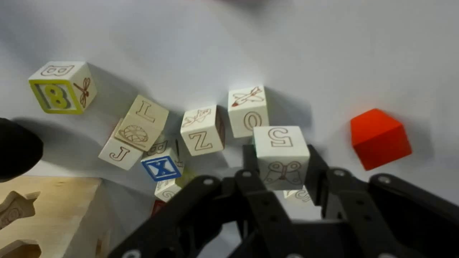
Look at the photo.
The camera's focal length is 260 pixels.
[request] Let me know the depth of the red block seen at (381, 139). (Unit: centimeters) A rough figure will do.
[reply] 22 centimeters.
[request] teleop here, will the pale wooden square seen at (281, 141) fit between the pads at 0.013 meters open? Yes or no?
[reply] No.
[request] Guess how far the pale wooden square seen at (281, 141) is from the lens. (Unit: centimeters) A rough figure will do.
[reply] 16 centimeters.
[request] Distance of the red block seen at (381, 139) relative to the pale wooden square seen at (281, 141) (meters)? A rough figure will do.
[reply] 0.11 meters.
